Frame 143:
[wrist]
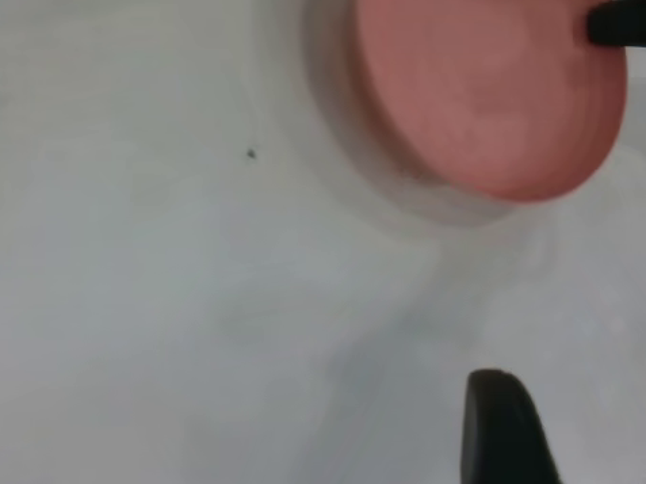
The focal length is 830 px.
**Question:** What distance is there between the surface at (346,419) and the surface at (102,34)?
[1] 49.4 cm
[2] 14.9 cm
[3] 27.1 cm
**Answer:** [2] 14.9 cm

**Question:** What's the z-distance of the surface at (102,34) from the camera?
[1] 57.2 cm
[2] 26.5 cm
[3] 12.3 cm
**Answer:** [2] 26.5 cm

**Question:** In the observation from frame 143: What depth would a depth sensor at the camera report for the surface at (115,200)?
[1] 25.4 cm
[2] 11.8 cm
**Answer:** [1] 25.4 cm

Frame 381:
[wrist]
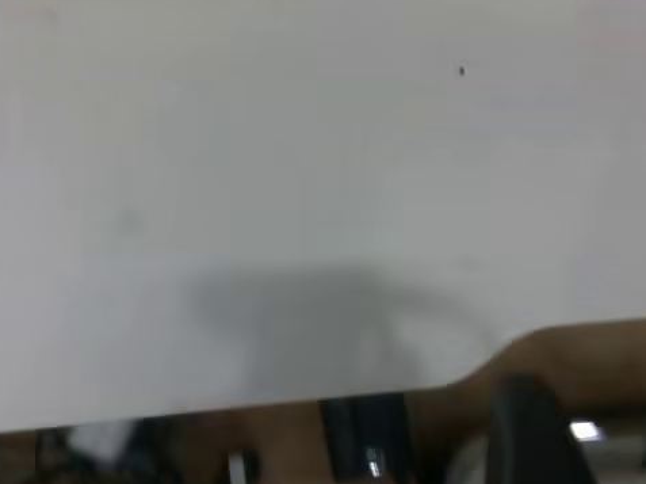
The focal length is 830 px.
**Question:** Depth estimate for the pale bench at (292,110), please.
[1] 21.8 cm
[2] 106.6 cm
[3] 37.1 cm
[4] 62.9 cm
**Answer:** [3] 37.1 cm

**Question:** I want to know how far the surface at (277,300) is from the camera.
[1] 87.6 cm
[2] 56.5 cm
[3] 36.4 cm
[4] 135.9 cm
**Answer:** [3] 36.4 cm

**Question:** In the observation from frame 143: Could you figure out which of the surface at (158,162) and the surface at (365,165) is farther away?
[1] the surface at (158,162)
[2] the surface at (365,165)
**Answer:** [2] the surface at (365,165)

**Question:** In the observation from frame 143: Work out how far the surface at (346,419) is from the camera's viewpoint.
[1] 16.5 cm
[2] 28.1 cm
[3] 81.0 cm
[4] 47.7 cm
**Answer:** [2] 28.1 cm

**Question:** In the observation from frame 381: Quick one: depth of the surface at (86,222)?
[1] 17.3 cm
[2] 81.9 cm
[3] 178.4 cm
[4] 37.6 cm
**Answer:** [4] 37.6 cm

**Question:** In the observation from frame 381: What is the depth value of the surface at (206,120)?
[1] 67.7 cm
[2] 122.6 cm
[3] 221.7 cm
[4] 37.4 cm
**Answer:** [4] 37.4 cm

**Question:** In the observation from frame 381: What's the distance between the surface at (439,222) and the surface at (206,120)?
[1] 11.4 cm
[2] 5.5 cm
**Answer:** [1] 11.4 cm

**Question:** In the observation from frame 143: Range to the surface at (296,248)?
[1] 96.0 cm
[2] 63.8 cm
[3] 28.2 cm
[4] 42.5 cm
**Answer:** [3] 28.2 cm

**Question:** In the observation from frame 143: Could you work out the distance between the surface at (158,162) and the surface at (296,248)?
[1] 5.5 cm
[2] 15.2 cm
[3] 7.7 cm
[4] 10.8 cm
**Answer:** [1] 5.5 cm

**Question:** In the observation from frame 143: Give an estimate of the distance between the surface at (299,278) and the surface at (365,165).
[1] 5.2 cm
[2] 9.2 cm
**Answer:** [1] 5.2 cm

